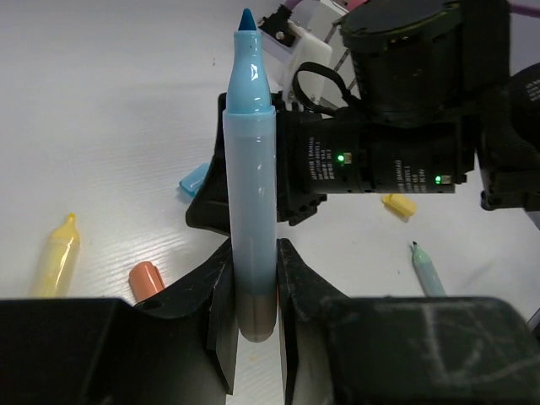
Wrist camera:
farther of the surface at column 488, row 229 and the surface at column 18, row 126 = The surface at column 488, row 229
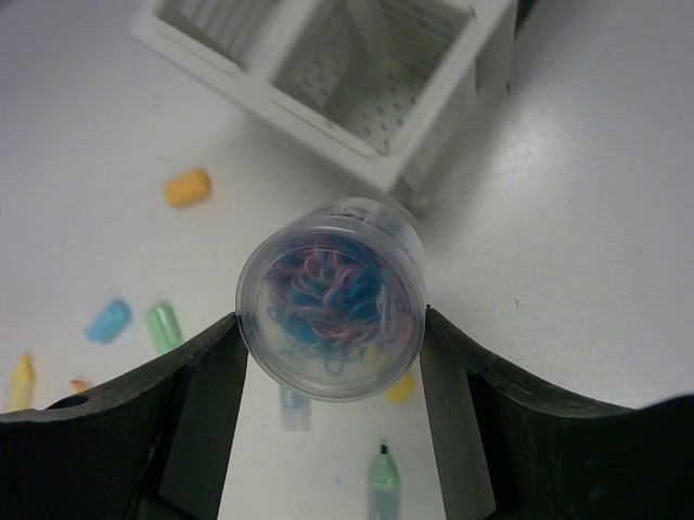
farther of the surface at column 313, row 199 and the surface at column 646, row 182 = The surface at column 313, row 199
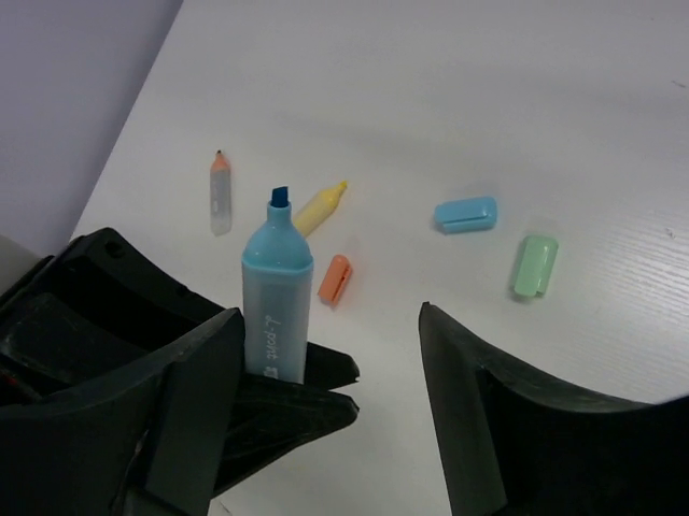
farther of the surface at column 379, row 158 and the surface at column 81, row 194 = The surface at column 81, row 194
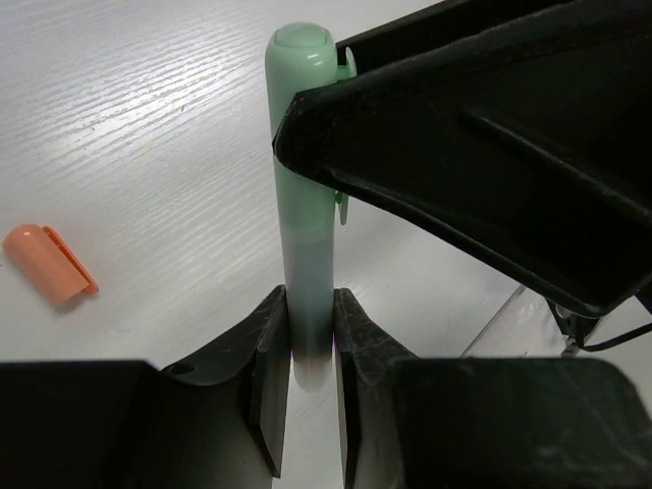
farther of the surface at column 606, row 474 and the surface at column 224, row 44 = The surface at column 224, row 44
